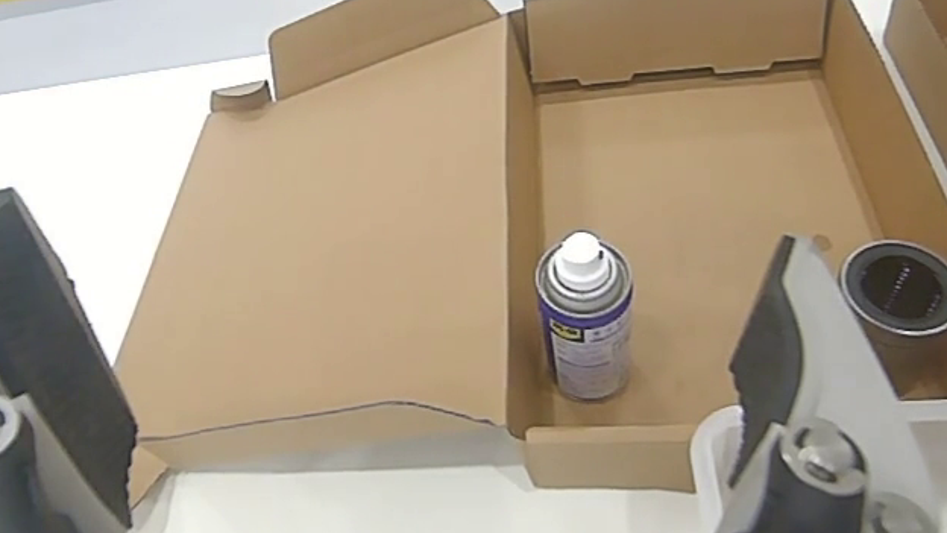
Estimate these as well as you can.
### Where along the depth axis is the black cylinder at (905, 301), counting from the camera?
The depth is 33.0 cm.

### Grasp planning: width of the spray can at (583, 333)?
The spray can at (583, 333): about 4.2 cm.

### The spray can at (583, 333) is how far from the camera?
It's 33.4 cm away.

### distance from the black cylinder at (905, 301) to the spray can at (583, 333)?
Close to 15.1 cm.

